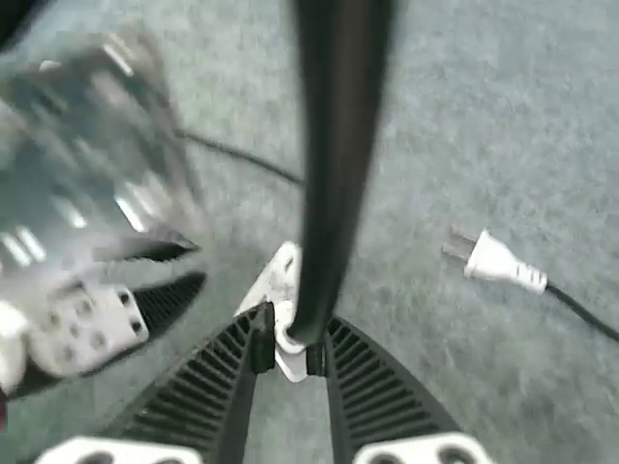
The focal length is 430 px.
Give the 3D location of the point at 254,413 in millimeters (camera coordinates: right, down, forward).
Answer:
(-31, 87, 210)

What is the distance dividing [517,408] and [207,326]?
15.8 centimetres

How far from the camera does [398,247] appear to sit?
0.237 meters

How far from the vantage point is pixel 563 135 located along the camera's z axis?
260 mm

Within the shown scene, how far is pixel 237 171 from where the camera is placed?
0.252m

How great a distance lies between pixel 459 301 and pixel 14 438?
227mm

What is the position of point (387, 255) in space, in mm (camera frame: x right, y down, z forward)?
(37, 13, 236)

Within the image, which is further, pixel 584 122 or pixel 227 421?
pixel 584 122

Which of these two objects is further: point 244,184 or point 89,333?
point 244,184

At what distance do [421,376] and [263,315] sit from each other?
132mm

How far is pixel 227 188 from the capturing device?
248 millimetres

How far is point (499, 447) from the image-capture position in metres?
0.206

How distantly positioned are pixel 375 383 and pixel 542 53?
27.1 cm

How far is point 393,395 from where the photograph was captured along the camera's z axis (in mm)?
89

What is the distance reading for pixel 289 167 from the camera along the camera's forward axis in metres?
0.253

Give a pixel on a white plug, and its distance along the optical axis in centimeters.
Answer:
(495, 261), 23.4 centimeters

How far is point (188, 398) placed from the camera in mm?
85

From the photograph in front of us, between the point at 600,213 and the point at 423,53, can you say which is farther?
the point at 423,53
